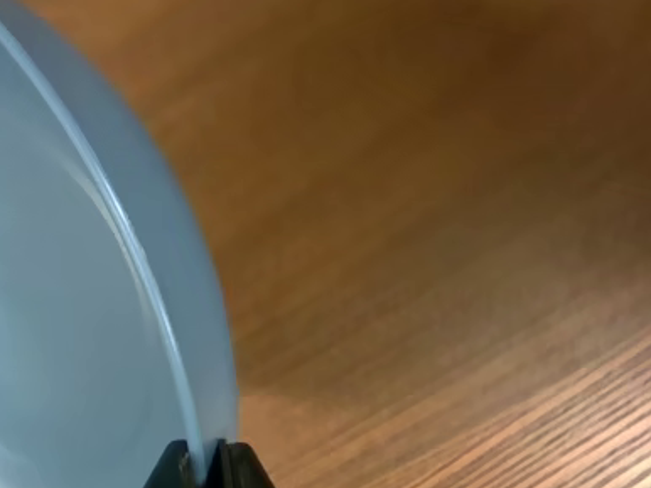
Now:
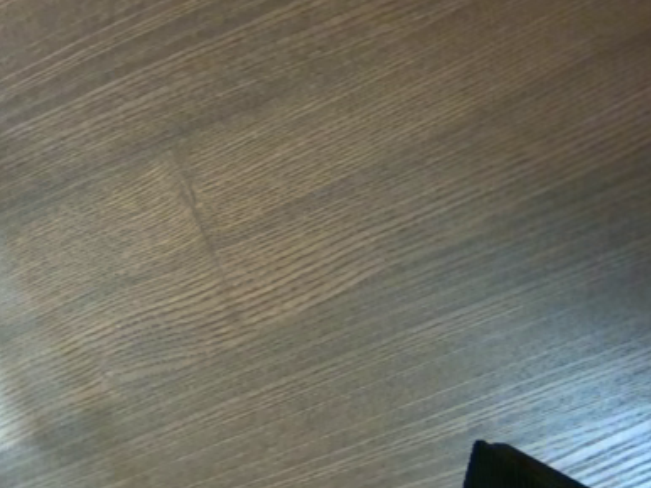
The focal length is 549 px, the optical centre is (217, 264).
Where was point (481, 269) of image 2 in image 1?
[345, 304]
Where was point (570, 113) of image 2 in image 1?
[398, 157]
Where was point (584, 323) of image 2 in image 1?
[446, 338]
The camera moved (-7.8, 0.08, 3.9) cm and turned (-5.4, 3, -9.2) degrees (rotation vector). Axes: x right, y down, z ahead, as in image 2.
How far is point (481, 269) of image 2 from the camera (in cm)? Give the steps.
In image 1: (345, 304)
Lens distortion: small
Corrected for the turn = (345, 304) rotated by (5.4, -3, 9.2) degrees = (311, 270)
Shift in x = 311 - 481 = -170 px
Pixels from centre = 311 - 217 = 94 px
Depth = (focal length * move right - pixels from centre * move ahead) / shift = (549 * (-7.8) - 94 * 3.9) / (-170) = (-4282.2 - 366.6) / (-170) = -4648.8 / (-170) = 27.3 cm
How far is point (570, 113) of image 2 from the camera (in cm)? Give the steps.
In image 1: (398, 157)
Lens distortion: small
Corrected for the turn = (398, 157) rotated by (5.4, -3, 9.2) degrees = (389, 133)
Shift in x = 389 - 570 = -181 px
Pixels from centre = 389 - 217 = 172 px
Depth = (focal length * move right - pixels from centre * move ahead) / shift = (549 * (-7.8) - 172 * 3.9) / (-181) = (-4282.2 - 670.8) / (-181) = -4953 / (-181) = 27.4 cm
